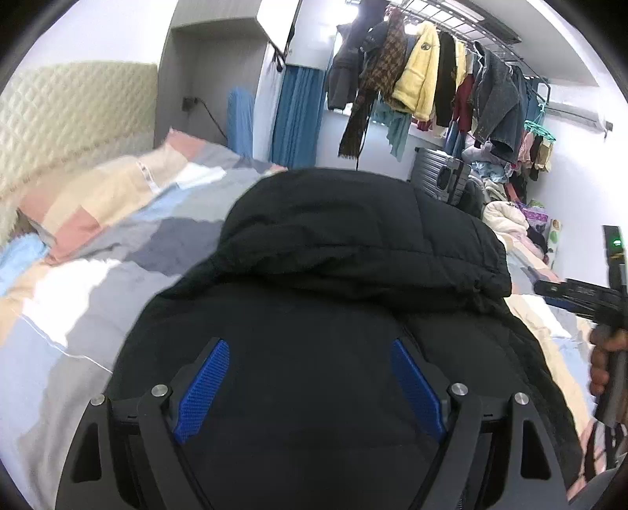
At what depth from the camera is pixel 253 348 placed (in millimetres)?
213

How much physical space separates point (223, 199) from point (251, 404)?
0.53 m

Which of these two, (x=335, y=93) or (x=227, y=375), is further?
(x=335, y=93)

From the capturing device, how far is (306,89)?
5.405 ft

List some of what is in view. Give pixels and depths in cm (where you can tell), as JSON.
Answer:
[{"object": "black puffer jacket", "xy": [354, 255], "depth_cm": 26.0}, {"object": "padded headboard", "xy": [71, 117]}]

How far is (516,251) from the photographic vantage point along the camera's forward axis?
0.77 metres

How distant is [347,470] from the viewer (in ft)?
0.41

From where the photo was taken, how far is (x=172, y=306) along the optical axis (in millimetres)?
237

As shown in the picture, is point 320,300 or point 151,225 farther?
point 151,225

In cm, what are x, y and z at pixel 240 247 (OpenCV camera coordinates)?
(-8.1, -2.9, 26.5)

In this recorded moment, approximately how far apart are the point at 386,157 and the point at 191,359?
244.3 centimetres

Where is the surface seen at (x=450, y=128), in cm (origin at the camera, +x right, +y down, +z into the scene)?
(136.3, -142.4, 175.1)

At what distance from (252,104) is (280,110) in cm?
81.8

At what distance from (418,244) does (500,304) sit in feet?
0.69

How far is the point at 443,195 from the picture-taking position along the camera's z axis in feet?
5.58

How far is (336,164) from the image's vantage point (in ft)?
7.09

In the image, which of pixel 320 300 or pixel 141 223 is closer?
pixel 320 300

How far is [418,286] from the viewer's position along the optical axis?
27.2 cm
